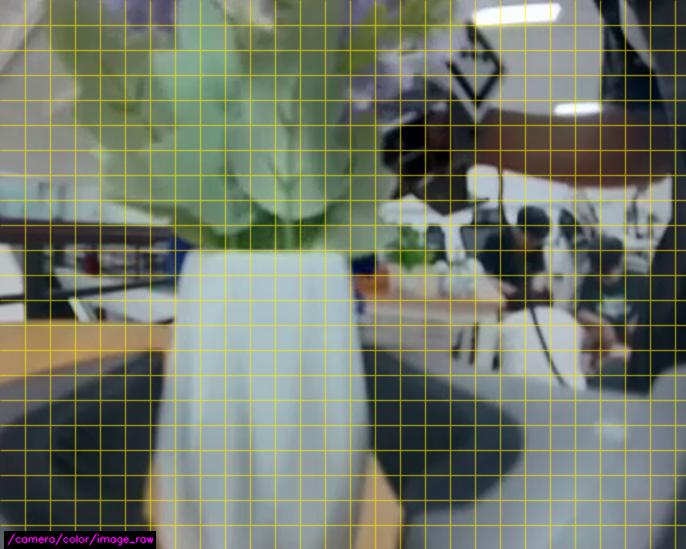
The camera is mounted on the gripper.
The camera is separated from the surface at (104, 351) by 16.9 inches.
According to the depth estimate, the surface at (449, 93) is 7.3 inches from the camera.
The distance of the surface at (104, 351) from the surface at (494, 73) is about 26.3 inches.
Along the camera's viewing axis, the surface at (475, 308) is 40.5 inches out.
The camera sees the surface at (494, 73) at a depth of 7.7 inches.
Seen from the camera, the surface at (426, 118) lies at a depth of 8.0 inches.
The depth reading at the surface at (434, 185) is 9.7 inches.
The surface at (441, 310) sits 41.9 inches from the camera.
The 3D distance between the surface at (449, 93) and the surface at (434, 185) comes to 3.1 inches.
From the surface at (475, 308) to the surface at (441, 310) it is 4.4 inches.
